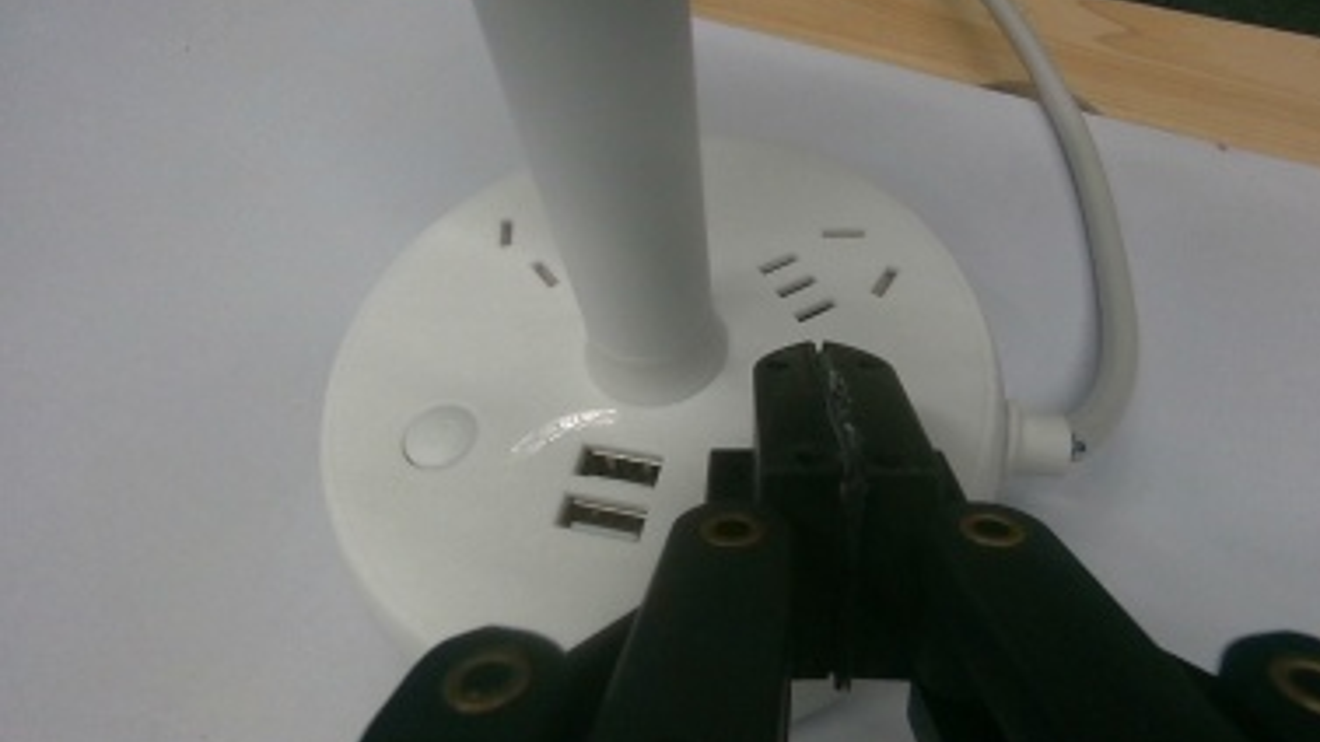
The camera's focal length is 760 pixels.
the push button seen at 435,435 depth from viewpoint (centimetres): 12.5
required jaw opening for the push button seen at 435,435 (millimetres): 12
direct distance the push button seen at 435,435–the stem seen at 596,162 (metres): 0.060
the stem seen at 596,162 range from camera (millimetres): 90
